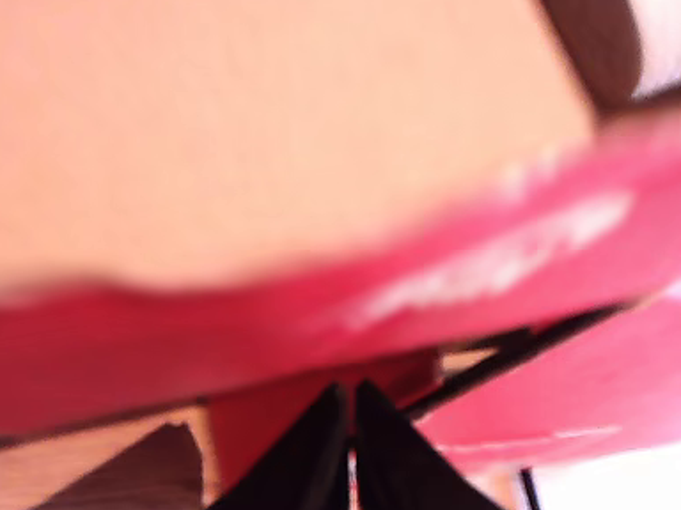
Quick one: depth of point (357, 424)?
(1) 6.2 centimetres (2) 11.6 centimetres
(2)
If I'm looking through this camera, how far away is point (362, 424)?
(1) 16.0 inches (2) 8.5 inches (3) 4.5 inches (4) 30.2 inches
(3)
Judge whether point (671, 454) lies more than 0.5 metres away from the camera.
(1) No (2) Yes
(1)
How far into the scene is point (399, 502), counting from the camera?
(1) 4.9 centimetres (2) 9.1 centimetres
(2)
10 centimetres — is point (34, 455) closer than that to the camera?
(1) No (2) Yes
(1)
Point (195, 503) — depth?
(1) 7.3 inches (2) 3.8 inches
(1)
